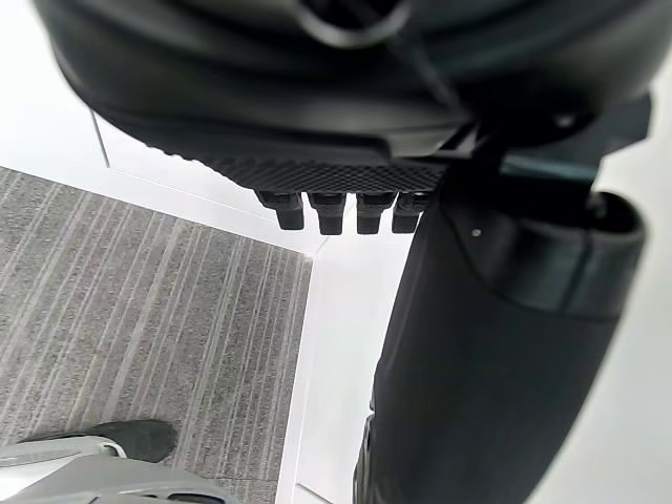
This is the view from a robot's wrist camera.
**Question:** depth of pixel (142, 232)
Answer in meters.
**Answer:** 0.59 meters

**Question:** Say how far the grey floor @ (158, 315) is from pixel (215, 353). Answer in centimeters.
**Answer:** 12 centimeters

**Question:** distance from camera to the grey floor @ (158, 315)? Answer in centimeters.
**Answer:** 55 centimeters

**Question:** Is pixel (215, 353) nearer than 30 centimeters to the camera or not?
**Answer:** No

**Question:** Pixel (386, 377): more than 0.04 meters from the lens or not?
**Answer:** Yes

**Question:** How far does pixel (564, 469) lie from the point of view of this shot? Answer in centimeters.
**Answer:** 14 centimeters

